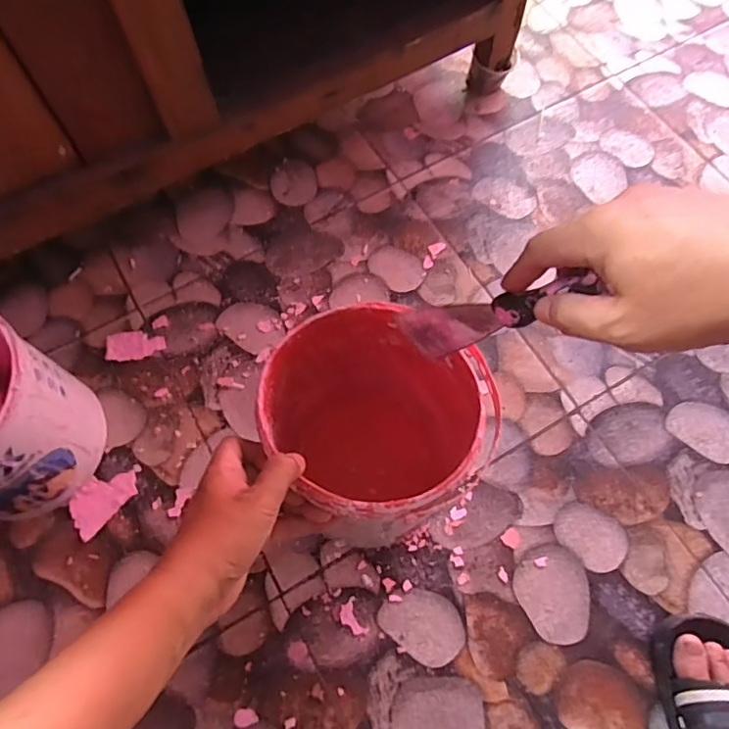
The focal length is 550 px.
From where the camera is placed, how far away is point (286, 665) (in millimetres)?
561

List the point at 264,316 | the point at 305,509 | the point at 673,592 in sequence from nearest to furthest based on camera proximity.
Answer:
the point at 305,509 < the point at 673,592 < the point at 264,316

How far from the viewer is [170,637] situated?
315 millimetres

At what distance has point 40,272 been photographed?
733 mm

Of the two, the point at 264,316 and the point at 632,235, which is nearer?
the point at 632,235

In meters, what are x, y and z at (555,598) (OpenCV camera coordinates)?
(0.200, 0.245, 0.580)

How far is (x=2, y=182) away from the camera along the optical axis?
57.6 centimetres

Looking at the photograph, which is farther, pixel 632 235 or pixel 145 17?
pixel 145 17

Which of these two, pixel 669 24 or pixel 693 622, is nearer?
pixel 693 622

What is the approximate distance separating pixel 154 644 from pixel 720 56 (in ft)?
3.733

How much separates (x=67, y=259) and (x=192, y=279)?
0.570 ft

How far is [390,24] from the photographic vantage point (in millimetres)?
694

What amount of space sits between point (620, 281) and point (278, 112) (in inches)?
22.05

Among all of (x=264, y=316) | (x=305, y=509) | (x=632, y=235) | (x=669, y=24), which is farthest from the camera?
(x=669, y=24)

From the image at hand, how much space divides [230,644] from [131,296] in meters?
0.439

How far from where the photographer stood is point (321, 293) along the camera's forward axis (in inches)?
28.49

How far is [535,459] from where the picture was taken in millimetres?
640

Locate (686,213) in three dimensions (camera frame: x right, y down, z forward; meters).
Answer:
(0.135, -0.064, 0.232)

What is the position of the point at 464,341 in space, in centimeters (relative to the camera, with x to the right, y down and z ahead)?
(7.3, -1.7, 40.3)

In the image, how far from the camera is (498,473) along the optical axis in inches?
24.87

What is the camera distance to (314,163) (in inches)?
31.96

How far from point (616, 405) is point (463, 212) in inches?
12.96

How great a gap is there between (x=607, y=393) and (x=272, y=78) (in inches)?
21.84
